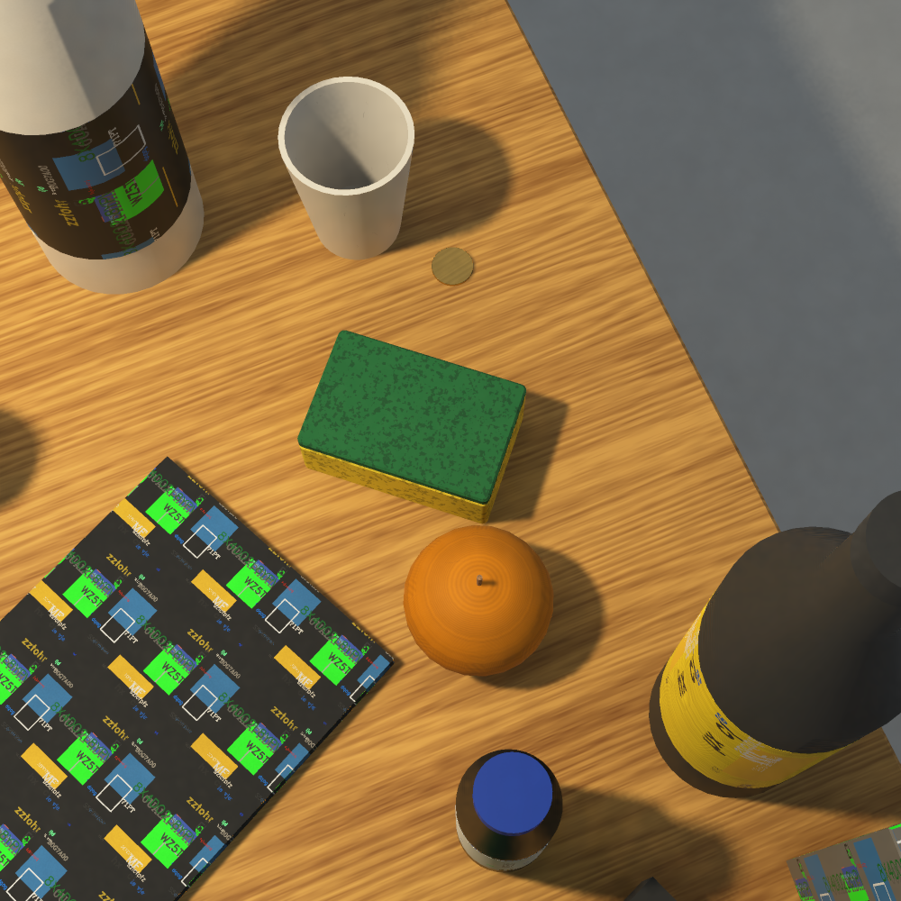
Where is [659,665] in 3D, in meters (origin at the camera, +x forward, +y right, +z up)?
(0.695, 0.100, -0.103)

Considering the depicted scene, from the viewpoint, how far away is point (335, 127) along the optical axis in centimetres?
73.3

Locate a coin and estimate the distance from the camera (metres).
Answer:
(452, 266), 0.763 metres

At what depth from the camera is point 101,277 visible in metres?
0.742

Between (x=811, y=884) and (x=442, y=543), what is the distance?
0.218 m

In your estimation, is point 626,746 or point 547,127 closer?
point 626,746

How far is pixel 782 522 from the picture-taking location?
1.459 metres

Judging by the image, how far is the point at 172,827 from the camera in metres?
0.661

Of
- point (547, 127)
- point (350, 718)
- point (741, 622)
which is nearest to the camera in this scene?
point (741, 622)

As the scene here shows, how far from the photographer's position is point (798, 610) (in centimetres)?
46.8

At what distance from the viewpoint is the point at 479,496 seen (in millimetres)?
682

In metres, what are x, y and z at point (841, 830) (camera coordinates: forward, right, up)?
(0.669, 0.180, -0.175)

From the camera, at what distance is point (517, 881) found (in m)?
0.662

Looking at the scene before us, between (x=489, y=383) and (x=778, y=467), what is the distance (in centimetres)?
84.0

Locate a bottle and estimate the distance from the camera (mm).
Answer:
(787, 659), 478 mm

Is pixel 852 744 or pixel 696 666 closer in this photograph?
pixel 696 666

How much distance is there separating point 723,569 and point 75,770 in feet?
1.055

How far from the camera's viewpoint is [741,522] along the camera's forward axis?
71.8 centimetres

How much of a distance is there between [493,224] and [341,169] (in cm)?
8.5
